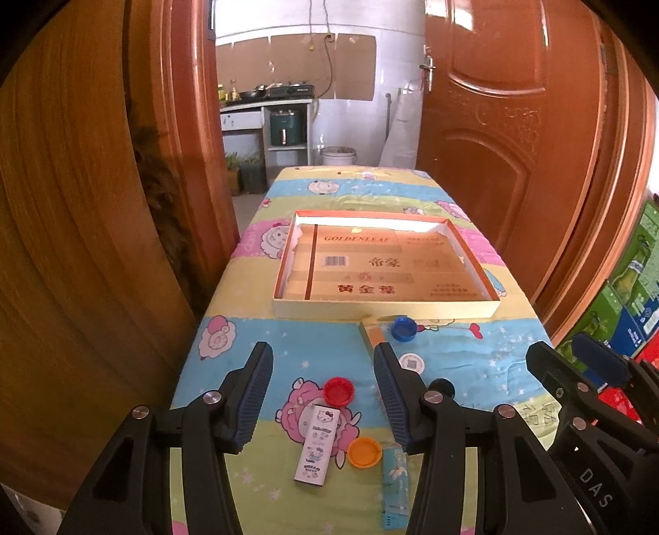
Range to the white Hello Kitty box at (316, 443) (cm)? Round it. Looks like 19cm.
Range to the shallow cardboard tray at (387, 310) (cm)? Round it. Looks like 30cm.
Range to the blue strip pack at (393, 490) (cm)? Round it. Looks like 16cm.
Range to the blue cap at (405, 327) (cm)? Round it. Looks like 29cm.
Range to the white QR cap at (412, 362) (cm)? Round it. Looks like 25cm.
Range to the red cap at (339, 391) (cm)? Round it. Looks like 24cm.
